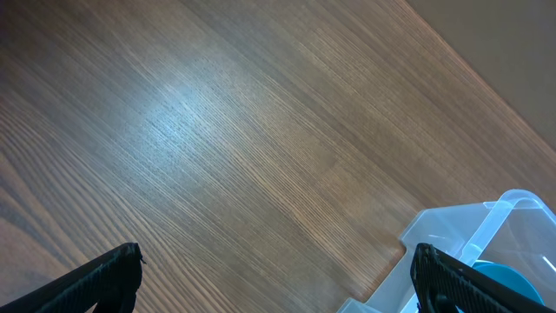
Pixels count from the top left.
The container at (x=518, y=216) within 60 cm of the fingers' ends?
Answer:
yes
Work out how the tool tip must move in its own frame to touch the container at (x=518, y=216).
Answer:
right: 25.2 cm, down: 11.2 cm, forward: 16.6 cm
